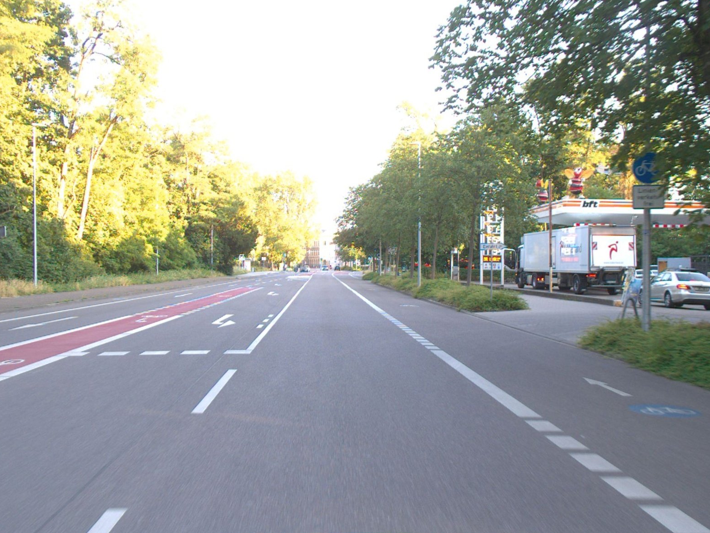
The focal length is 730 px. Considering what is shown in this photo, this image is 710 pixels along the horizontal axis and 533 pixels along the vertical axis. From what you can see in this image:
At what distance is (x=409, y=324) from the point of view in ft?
65.3

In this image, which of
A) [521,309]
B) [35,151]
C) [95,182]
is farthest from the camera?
[95,182]

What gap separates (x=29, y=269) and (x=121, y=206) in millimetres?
18143

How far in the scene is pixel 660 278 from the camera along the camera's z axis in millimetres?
31766

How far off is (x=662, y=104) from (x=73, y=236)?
43.3 metres

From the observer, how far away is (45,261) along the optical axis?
139ft

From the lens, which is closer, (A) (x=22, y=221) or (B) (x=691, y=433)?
(B) (x=691, y=433)

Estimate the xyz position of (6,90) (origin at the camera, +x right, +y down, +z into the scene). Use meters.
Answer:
(-17.82, -8.59, 37.26)

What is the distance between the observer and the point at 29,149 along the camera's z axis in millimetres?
44936

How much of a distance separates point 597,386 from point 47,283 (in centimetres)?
3869

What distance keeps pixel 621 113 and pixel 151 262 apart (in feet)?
184

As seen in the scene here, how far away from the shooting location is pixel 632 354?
1258 centimetres

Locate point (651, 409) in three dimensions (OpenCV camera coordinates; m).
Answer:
(3.30, 1.52, 8.24)

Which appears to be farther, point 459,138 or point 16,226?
point 16,226

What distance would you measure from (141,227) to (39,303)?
3284 centimetres

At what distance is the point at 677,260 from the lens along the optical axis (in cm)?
6594

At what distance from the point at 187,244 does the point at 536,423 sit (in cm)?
7184

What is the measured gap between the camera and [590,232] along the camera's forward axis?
4069 centimetres

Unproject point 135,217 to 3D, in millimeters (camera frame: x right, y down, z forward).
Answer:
(-18388, -3892, 61141)

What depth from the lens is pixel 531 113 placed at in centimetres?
1357

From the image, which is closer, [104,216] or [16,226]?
[16,226]

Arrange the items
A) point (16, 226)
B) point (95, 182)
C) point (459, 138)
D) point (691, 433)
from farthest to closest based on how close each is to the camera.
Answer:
point (95, 182)
point (16, 226)
point (459, 138)
point (691, 433)

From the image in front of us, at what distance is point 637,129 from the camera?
11.8 meters
